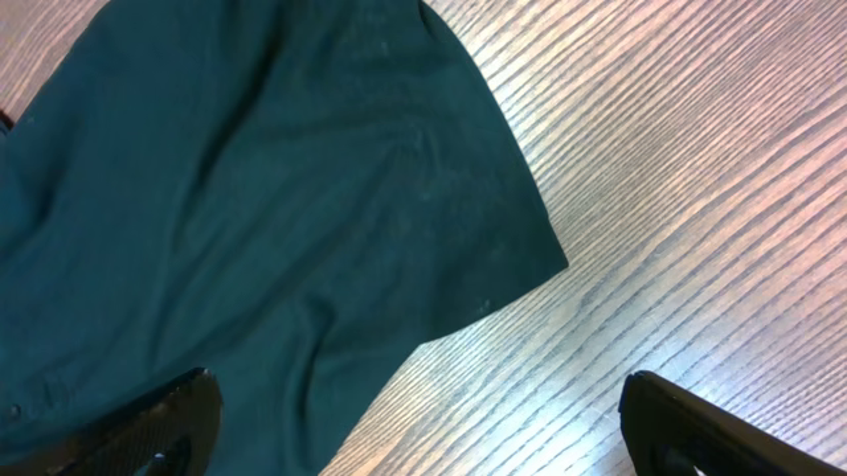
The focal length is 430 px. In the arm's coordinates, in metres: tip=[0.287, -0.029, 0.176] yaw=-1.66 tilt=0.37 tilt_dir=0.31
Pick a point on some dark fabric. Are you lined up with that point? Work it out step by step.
Dark fabric: at (274, 213)
Where the gripper would land: (463, 265)
Offset right in the image ≈ -0.130 m
Offset up in the image ≈ 0.032 m
Image right, in the arm's axes = (cos(yaw), sin(yaw)) = (cos(-1.66), sin(-1.66)) = (-0.089, -0.996)
Image up, in the arm's axes = (-sin(yaw), cos(yaw)) = (0.996, -0.089)
Move = offset right * image right + offset up * image up = -0.130 * (-0.089, -0.996) + 0.032 * (0.996, -0.089) = (0.043, 0.127) m
New position = tip + move = (0.287, -0.029) + (0.043, 0.127) = (0.330, 0.098) m
Distance to move = sqrt(0.043^2 + 0.127^2) = 0.134 m
Lined up (within 0.02 m)? 0.134 >= 0.02, so no
